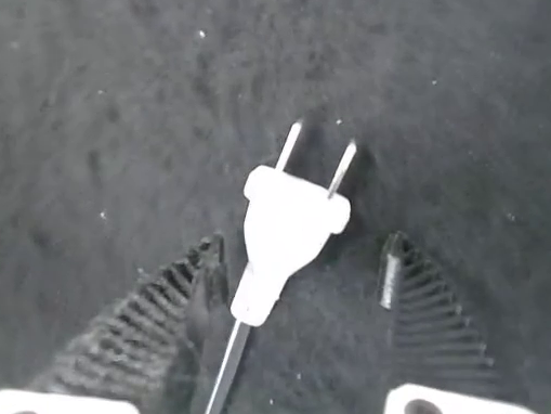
<question>Depth estimate for the white plug located at column 286, row 225, please. Roughly is fine.</question>
<answer>roughly 12 cm</answer>
<question>Looking at this photo, what's the depth of the spot at column 484, row 308? Roughly is fine.</question>
<answer>roughly 12 cm</answer>
<question>Calculate the distance from the spot at column 120, row 259 to the white plug located at column 286, row 225. Roughly is fine.</question>
<answer>roughly 5 cm</answer>
